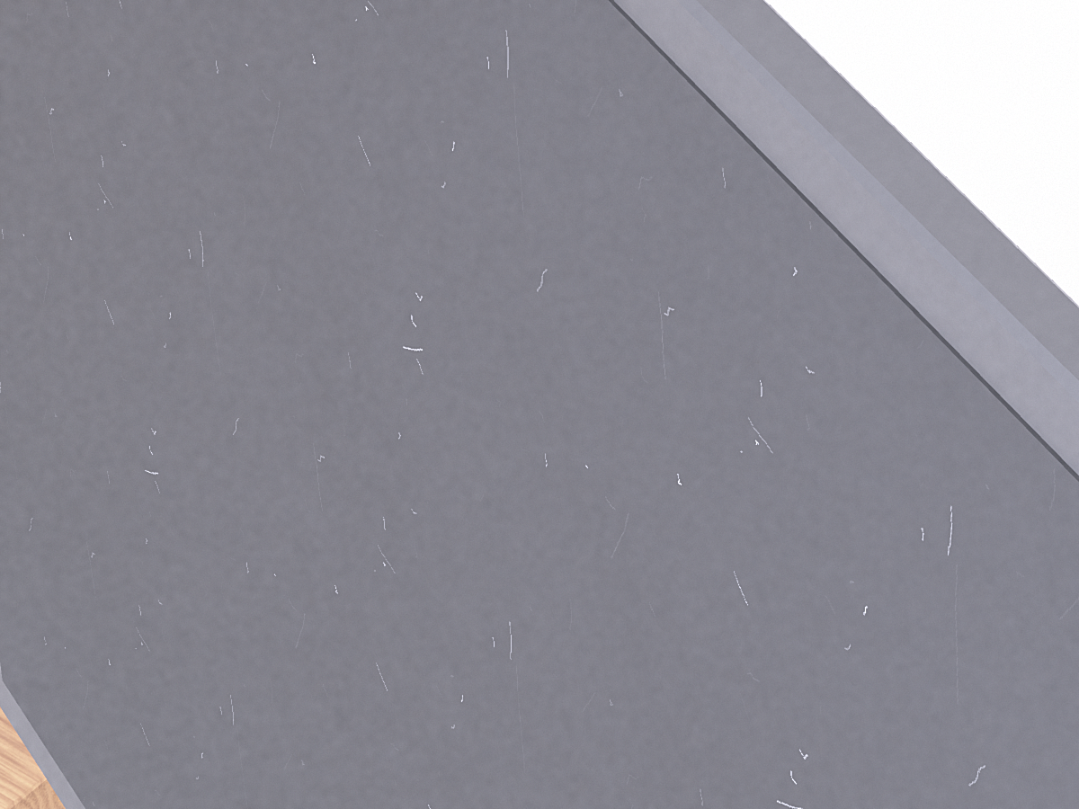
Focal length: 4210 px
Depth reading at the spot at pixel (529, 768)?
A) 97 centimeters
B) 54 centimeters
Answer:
B
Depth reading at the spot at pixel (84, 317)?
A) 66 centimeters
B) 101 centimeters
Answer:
A
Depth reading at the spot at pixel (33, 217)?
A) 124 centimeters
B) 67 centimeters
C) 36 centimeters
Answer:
B
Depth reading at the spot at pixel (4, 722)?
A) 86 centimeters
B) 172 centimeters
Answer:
A
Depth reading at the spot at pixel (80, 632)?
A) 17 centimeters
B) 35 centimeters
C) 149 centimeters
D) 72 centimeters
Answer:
D
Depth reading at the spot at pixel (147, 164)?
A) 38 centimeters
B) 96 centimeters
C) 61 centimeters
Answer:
C
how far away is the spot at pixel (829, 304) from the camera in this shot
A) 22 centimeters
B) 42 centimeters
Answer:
B
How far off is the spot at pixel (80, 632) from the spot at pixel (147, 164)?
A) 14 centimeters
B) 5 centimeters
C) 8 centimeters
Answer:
A
